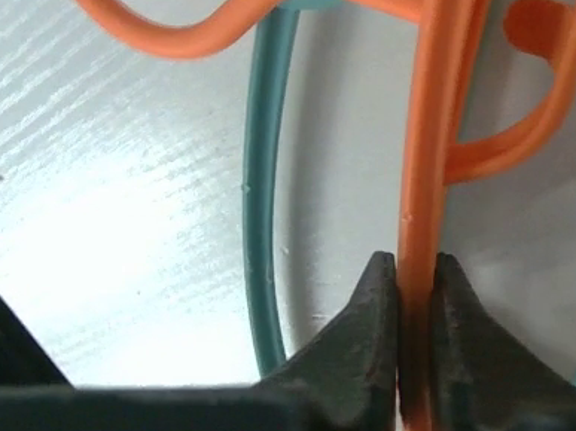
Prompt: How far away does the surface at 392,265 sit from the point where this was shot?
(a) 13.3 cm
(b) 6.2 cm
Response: (a)

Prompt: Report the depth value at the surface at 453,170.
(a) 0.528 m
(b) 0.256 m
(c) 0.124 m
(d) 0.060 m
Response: (c)

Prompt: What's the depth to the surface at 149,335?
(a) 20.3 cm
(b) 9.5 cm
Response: (a)

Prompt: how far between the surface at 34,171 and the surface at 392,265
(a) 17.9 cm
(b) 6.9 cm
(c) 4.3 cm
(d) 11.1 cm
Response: (d)

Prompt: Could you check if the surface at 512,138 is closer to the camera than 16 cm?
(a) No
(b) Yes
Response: (b)

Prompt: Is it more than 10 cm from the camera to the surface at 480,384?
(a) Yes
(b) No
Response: (b)

